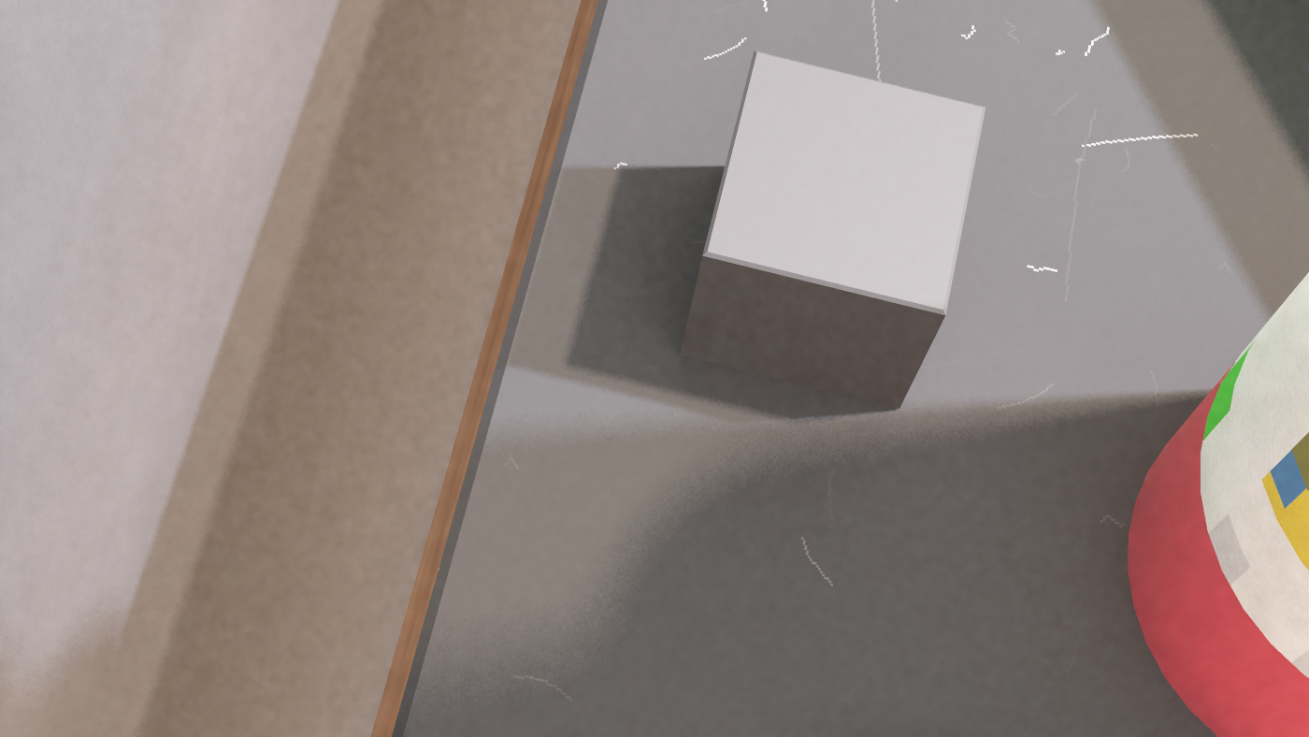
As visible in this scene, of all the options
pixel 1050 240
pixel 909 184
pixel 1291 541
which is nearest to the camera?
pixel 1291 541

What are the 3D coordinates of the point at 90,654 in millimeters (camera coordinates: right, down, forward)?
(-115, 58, 422)

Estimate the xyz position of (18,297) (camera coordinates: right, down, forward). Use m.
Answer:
(-0.100, -0.011, 0.325)

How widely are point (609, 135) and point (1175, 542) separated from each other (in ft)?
0.425

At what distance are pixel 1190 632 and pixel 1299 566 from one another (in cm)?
4.4

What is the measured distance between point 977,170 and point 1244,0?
0.232 ft

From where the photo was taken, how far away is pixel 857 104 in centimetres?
35.1

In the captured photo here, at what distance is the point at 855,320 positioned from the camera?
1.136ft

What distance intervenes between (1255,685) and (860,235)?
9.6 cm

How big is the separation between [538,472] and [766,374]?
45 millimetres

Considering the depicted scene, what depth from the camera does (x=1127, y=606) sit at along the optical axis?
36.2 centimetres

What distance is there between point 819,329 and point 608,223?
2.07 inches

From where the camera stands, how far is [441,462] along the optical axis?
100.4 centimetres

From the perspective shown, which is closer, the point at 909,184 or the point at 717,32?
the point at 909,184

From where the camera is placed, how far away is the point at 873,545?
1.191 feet

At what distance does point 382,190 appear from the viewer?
2.115 feet

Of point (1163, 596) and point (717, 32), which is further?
point (717, 32)

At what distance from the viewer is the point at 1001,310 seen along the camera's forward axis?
0.384 metres

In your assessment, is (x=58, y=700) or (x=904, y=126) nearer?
(x=904, y=126)

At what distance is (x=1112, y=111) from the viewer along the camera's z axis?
40.3 centimetres

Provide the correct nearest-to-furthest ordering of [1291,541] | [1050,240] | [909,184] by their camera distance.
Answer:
[1291,541], [909,184], [1050,240]

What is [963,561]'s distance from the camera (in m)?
0.363

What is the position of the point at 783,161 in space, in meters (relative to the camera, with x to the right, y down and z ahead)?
(0.021, -0.035, 0.346)
